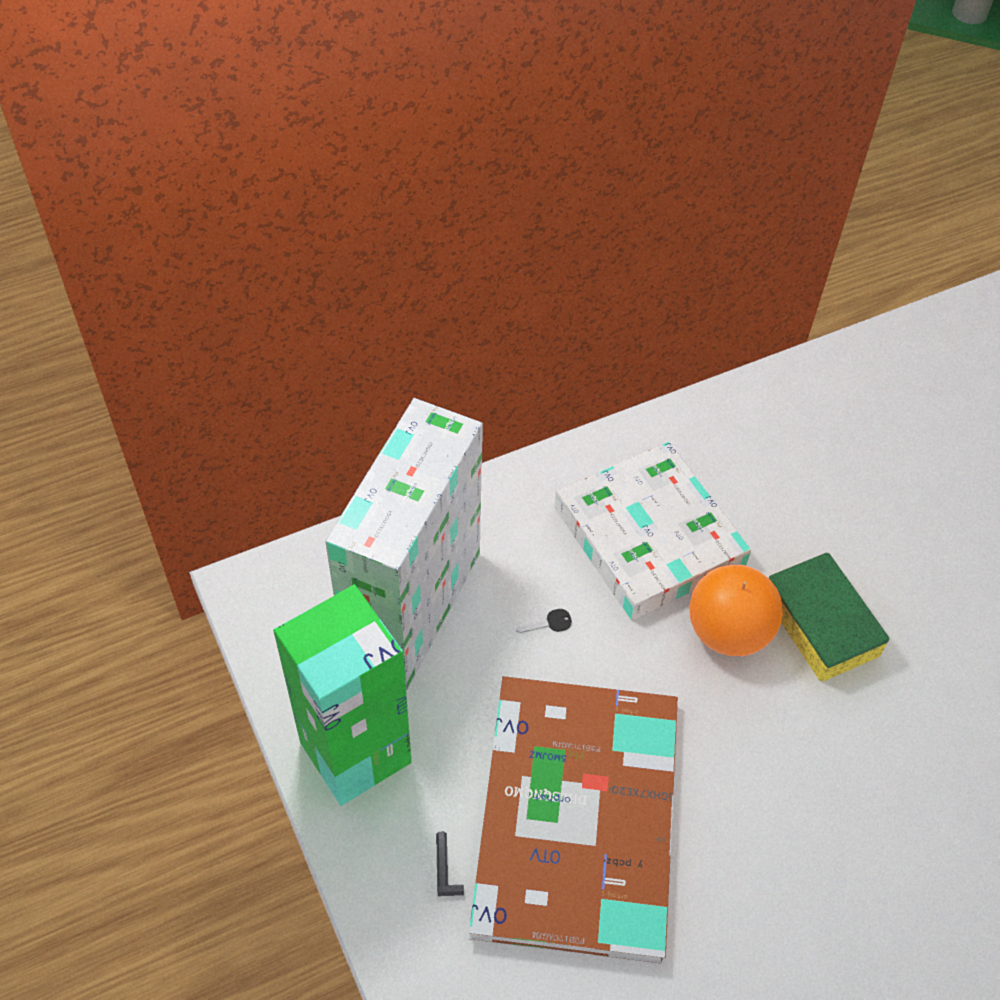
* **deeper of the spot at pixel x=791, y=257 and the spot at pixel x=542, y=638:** spot at pixel x=791, y=257
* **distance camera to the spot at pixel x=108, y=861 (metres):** 1.72
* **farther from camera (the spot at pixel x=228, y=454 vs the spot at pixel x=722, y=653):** spot at pixel x=228, y=454
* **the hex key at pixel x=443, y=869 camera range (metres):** 1.08
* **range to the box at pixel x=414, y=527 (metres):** 1.03
